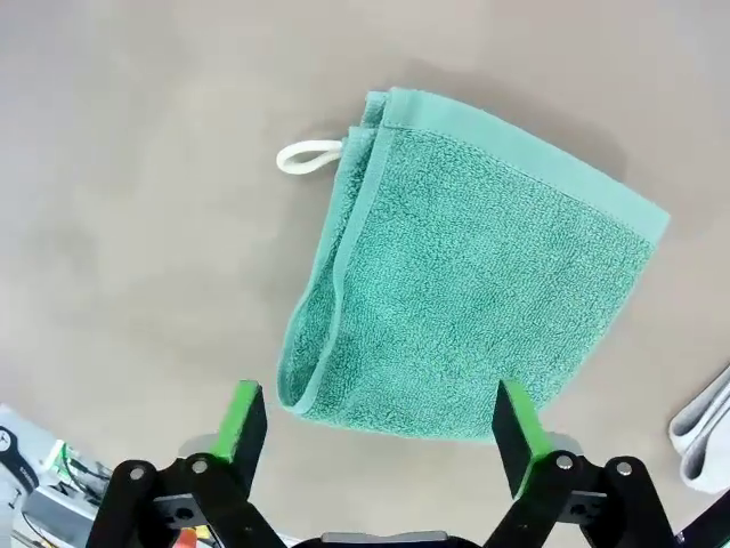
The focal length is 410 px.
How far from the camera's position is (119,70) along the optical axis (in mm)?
180

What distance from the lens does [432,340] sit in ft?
0.694

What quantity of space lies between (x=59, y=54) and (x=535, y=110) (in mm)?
274

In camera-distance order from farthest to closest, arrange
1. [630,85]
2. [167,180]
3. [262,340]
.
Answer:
[262,340], [167,180], [630,85]

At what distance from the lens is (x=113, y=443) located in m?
0.331

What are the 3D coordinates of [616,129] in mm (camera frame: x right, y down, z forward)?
(133, -79, 183)

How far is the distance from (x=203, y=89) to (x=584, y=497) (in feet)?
0.756

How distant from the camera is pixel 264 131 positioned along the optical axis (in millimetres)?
197

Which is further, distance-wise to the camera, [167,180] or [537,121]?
[167,180]

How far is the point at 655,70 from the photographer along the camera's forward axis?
164 mm

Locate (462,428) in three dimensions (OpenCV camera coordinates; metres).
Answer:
(0.056, 0.087, 0.226)

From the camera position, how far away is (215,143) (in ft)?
0.656

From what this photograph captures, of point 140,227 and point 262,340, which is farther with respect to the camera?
point 262,340

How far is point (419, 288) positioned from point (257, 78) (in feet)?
0.433

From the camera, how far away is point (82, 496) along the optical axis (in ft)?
2.008

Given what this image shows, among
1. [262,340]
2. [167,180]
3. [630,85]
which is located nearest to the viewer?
[630,85]

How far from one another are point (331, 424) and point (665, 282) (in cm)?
22.8

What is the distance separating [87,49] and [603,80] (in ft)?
0.935

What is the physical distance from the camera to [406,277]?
200 millimetres

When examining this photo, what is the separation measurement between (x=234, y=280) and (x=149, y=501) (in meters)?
0.165

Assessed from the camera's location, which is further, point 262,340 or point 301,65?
point 262,340

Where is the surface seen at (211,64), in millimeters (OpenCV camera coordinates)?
(-78, -108, 180)

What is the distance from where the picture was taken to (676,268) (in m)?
0.217
